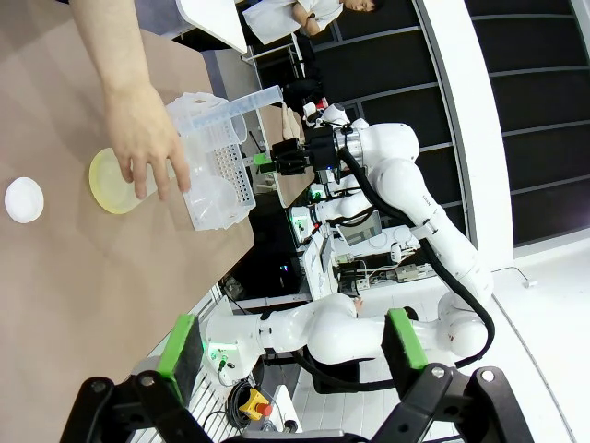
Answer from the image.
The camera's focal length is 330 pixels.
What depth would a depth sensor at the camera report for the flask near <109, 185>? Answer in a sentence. That's 0.46 m.
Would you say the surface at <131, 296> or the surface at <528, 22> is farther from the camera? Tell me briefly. Farther: the surface at <528, 22>
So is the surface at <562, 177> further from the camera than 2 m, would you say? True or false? True.
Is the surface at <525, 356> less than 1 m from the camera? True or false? False.
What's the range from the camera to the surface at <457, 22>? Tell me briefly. About 3.66 m.
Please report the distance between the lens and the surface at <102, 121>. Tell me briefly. Somewhere near 0.46 m.
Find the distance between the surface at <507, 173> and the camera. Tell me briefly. Depth: 4.06 m.
